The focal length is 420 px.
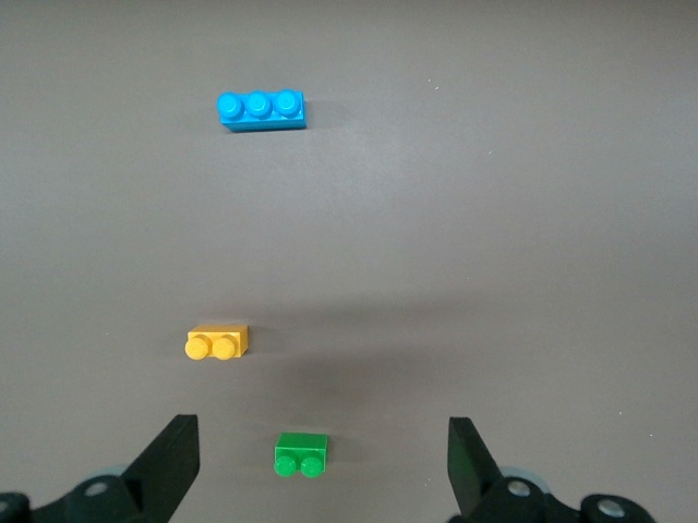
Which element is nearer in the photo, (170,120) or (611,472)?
(170,120)

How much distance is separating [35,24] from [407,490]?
0.74 meters

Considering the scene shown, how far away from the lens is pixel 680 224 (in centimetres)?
53.0

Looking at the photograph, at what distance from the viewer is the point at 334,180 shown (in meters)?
0.52

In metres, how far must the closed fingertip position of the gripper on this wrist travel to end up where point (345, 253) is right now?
0.38

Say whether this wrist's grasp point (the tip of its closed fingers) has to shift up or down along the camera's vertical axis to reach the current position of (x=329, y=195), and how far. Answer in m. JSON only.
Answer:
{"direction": "up", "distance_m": 0.150}

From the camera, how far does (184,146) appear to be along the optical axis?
51.6 cm

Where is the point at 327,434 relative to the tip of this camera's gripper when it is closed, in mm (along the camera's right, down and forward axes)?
(-22, 160, 393)

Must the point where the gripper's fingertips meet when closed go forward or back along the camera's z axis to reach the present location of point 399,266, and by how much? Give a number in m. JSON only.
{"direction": "forward", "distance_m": 0.370}

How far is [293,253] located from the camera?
1.742ft

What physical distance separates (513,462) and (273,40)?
24.44 inches

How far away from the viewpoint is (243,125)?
0.49m

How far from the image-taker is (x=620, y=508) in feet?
0.31

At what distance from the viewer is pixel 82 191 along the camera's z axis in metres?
0.52

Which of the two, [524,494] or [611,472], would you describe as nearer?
[524,494]

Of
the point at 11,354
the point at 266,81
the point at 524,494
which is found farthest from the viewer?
the point at 11,354

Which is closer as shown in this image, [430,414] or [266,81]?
[266,81]

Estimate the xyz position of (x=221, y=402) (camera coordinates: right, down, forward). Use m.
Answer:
(-0.171, 0.179, 0.552)

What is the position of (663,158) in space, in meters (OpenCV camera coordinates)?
(0.387, -0.134, 0.521)

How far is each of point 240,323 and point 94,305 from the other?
0.19 meters

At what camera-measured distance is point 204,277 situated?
53.4 cm

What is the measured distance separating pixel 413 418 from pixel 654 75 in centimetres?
52.2

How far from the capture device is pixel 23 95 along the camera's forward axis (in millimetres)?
507

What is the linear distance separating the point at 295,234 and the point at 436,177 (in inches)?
7.47

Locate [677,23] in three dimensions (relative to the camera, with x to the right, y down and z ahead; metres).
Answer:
(0.389, -0.291, 0.504)

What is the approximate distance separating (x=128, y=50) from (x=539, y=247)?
558 mm

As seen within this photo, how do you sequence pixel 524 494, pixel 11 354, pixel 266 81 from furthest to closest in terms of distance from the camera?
pixel 11 354 > pixel 266 81 > pixel 524 494
